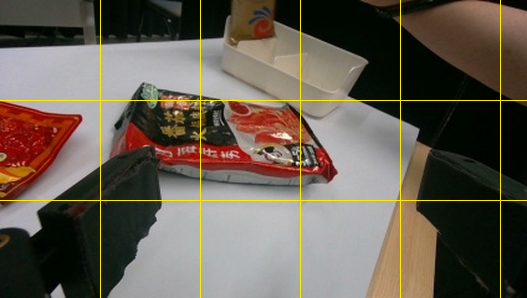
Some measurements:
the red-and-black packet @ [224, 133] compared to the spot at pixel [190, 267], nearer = spot at pixel [190, 267]
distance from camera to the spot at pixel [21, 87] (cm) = 29.0
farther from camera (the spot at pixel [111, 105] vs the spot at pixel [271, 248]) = spot at pixel [111, 105]
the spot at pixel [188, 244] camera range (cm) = 19.4
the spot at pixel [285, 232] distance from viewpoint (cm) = 22.8
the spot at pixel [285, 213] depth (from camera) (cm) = 24.6
